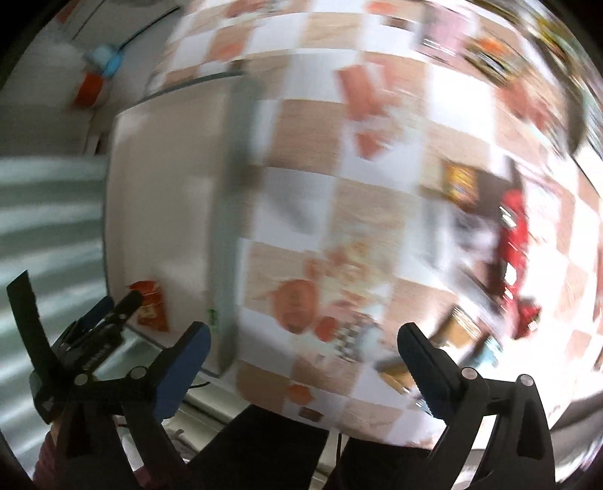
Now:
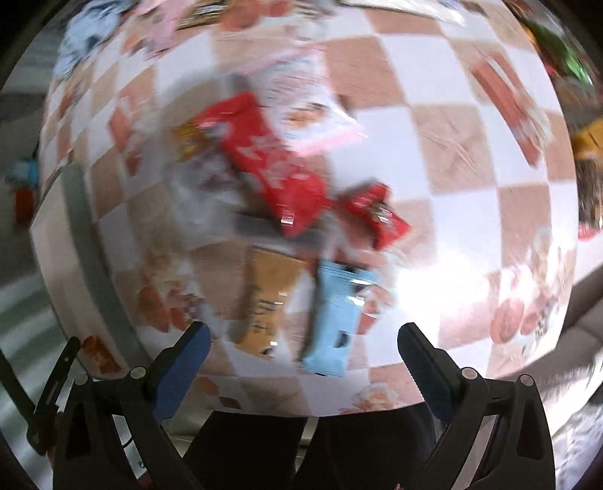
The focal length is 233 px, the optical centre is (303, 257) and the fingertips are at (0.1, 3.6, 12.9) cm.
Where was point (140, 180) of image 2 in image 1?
[377, 173]
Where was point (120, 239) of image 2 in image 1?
[297, 210]
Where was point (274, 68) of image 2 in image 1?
[537, 186]
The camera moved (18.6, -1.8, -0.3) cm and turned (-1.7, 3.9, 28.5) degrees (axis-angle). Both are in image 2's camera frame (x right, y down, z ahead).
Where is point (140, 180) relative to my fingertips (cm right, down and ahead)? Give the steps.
In image 1: (377, 173)
Lens distortion: too large to triangulate
Estimated depth ≈ 20.3 cm
Right of the camera ≈ -18.1 cm
Down from the camera ≈ -8.5 cm
From the fingertips = (right, down, depth) - fingertips = (-18.1, -8.5, 20.3) - (0.1, 3.6, 12.9) = (-18.2, -12.1, 7.4) cm
Between the fingers? no
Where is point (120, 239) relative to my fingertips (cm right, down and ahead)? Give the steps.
In image 1: (297, 210)
Lens distortion: too large to triangulate
Estimated depth ≈ 22.3 cm
Right of the camera ≈ -22.7 cm
Down from the camera ≈ -2.2 cm
From the fingertips = (right, down, depth) - fingertips = (-22.7, -2.2, 22.3) - (0.1, 3.6, 12.9) = (-22.8, -5.8, 9.4) cm
Between the fingers? no
